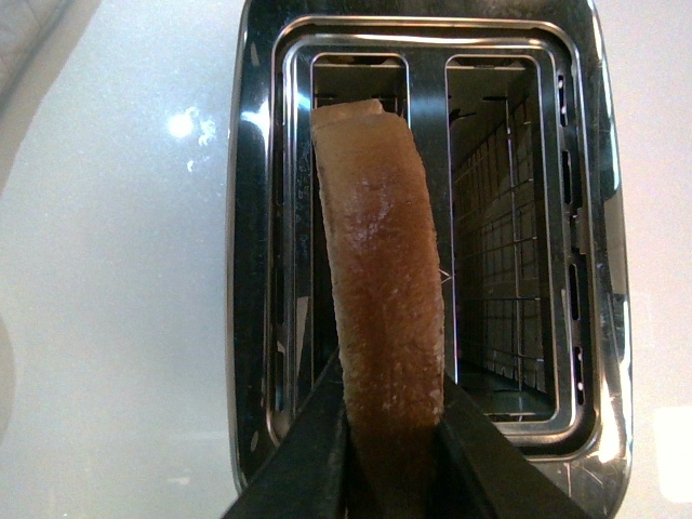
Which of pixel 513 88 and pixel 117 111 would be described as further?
pixel 117 111

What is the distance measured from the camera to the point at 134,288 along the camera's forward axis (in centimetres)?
34.4

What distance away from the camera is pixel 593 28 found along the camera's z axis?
17.7 cm

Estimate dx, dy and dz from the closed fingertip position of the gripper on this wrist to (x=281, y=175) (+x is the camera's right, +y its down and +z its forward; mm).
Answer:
(-33, -57, 67)

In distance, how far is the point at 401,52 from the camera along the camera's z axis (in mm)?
174

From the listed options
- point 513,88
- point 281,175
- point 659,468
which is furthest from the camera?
point 659,468

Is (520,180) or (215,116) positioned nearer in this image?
(520,180)

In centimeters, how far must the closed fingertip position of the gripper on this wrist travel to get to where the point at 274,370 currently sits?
6.9

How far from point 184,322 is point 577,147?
296mm

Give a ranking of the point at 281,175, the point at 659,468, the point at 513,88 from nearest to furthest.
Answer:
1. the point at 281,175
2. the point at 513,88
3. the point at 659,468

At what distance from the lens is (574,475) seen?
0.157 meters

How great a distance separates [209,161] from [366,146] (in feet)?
1.022

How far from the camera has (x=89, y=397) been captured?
0.332 m

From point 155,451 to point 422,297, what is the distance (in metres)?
0.335

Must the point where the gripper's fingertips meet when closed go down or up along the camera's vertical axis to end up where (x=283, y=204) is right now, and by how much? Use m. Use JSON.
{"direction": "up", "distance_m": 0.045}

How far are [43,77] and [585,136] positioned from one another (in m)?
0.410

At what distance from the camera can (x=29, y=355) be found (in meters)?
0.333

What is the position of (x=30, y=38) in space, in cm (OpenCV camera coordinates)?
(-25.2, -18.1, 34.1)

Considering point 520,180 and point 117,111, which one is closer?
point 520,180

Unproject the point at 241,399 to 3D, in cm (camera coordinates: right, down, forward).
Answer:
(-3.8, 4.9, 15.6)

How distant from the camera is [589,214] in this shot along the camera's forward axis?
0.554ft

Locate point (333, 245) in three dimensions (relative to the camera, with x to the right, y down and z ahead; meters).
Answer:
(-0.002, -0.003, 0.074)

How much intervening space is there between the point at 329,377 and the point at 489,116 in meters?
0.176

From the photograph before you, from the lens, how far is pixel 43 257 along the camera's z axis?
342 mm

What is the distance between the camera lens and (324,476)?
0.061m

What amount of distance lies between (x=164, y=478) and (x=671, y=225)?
1.554ft

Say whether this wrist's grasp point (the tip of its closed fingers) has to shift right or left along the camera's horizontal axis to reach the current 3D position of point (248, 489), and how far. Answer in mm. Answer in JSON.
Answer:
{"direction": "left", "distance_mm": 22}
